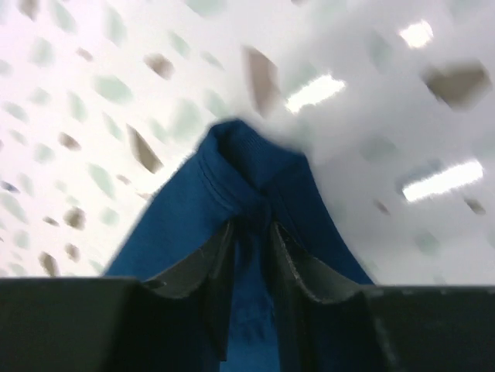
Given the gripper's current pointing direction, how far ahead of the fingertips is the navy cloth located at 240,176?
13 mm
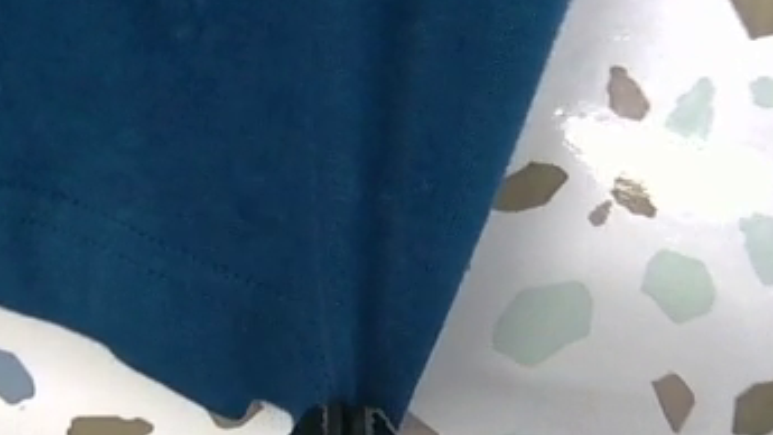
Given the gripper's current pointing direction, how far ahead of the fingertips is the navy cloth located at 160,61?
48 mm
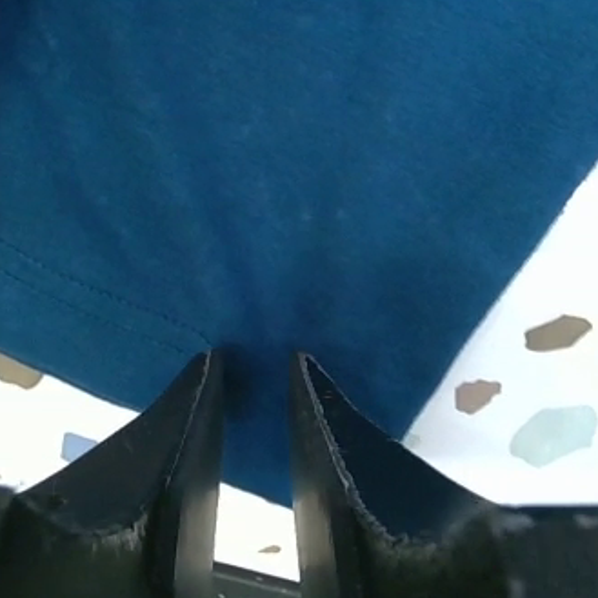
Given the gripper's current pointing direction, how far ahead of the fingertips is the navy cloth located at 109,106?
32 mm
